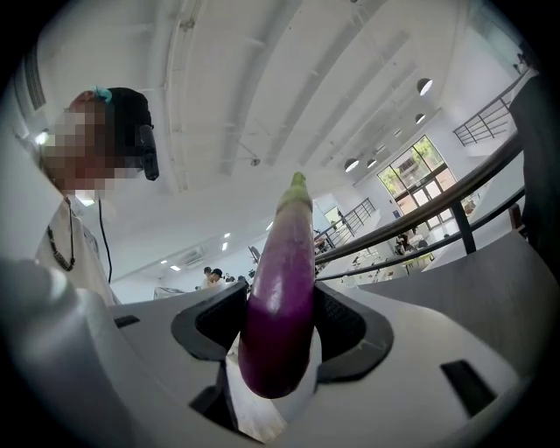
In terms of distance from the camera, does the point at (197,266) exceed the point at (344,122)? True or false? True
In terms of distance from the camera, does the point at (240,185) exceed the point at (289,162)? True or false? False
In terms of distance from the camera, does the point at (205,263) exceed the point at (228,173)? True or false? True
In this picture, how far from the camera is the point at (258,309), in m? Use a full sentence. The distance from the camera to the point at (258,309) comes out to 0.08 m.
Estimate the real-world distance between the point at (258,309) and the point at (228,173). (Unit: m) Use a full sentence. The distance separating the point at (258,309) and the point at (228,173) is roughly 3.66 m.
